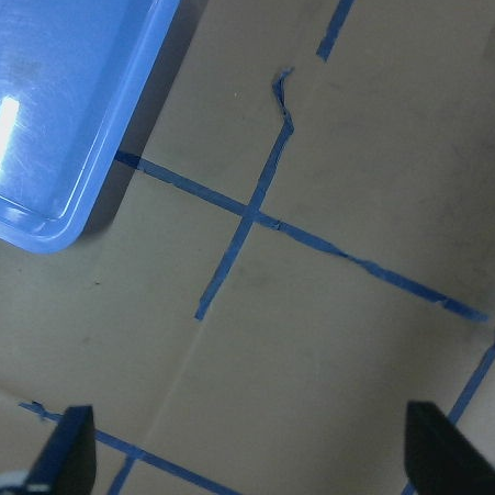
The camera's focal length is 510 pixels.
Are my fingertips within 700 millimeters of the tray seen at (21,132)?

Yes.

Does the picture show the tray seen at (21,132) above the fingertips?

Yes.

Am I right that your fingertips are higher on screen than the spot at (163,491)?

Yes.

